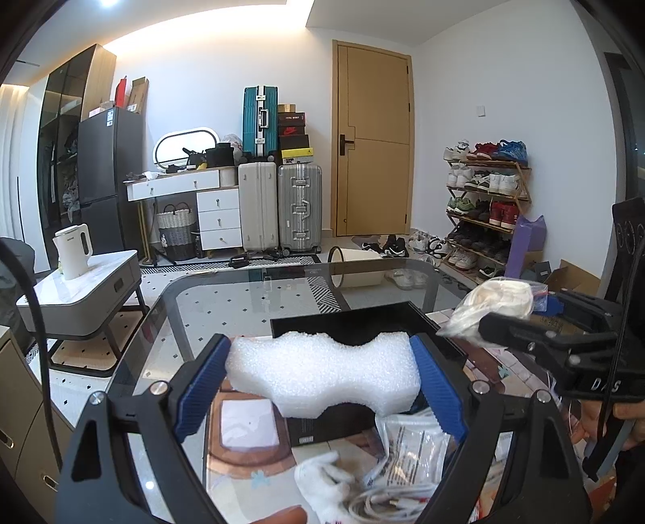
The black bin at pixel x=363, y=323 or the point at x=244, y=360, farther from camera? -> The black bin at pixel x=363, y=323
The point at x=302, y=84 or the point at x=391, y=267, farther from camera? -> The point at x=302, y=84
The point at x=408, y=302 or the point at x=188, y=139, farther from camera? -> The point at x=188, y=139
